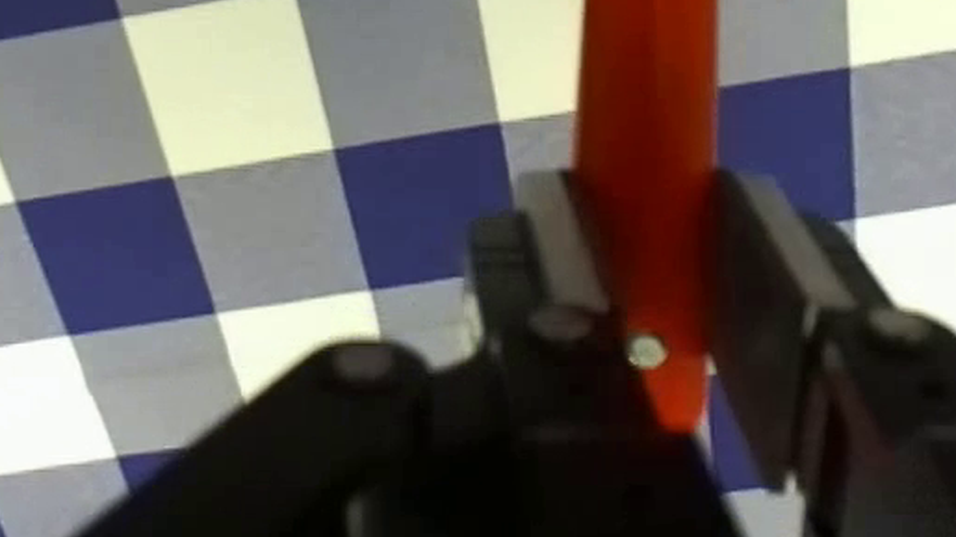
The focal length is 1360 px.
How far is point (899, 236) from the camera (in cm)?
33.5
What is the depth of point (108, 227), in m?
0.342
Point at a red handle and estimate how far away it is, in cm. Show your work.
Pixel: (650, 32)
Opposite edges: (580, 80), (715, 85)
Size in the image = sqrt((715 - 580)^2 + (85 - 80)^2) = 135 px
True size ≈ 1.6 cm
Distance from the camera = focal length * true size / size in the image = 1360 * 1.6 / 135 = 16.1 cm
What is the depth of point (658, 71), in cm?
15.6
